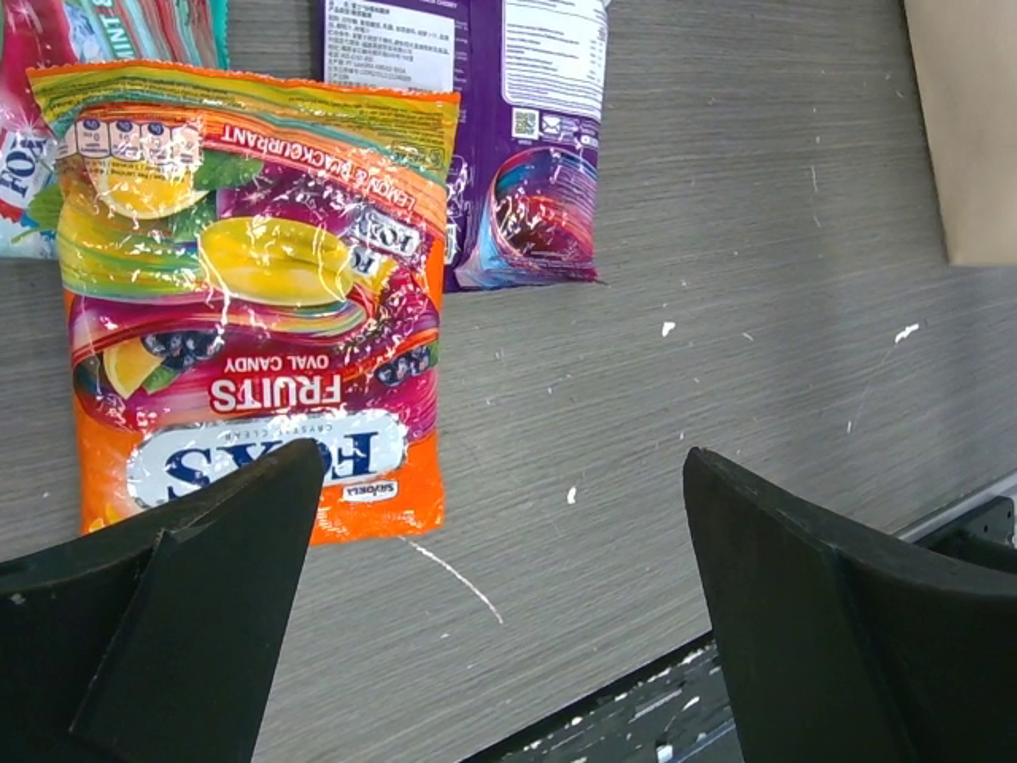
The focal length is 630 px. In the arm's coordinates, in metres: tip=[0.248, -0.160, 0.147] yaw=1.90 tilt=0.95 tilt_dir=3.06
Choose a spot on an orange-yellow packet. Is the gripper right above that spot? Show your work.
Orange-yellow packet: pixel (248, 218)
Going straight down, the gripper lands at: (366, 415)
Error right in the image ≈ -0.044 m
Error up in the image ≈ 0.070 m
Image right, in the arm's axes = (cos(yaw), sin(yaw)) = (cos(1.90), sin(1.90)) = (-0.323, 0.946)
Image up, in the arm's axes = (-sin(yaw), cos(yaw)) = (-0.946, -0.323)
Move = error right × image right + error up × image up = -0.044 × (-0.323, 0.946) + 0.070 × (-0.946, -0.323) = (-0.052, -0.064) m
Target = tip + move = (0.248, -0.160) + (-0.052, -0.064) = (0.196, -0.224) m
Distance to move = √((-0.052)² + (-0.064)²) = 0.082 m
Lined up (within 0.02 m)? 0.082 ≥ 0.02, so no
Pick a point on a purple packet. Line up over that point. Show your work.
Purple packet: pixel (537, 51)
Going straight down, the gripper lands at: (366, 415)
Error right in the image ≈ 0.069 m
Error up in the image ≈ 0.152 m
Image right, in the arm's axes = (cos(yaw), sin(yaw)) = (cos(1.90), sin(1.90)) = (-0.323, 0.946)
Image up, in the arm's axes = (-sin(yaw), cos(yaw)) = (-0.946, -0.323)
Move = error right × image right + error up × image up = 0.069 × (-0.323, 0.946) + 0.152 × (-0.946, -0.323) = (-0.166, 0.016) m
Target = tip + move = (0.248, -0.160) + (-0.166, 0.016) = (0.082, -0.144) m
Distance to move = √((-0.166)² + 0.016²) = 0.167 m
Lined up before the move (within 0.02 m)? 0.167 ≥ 0.02, so no
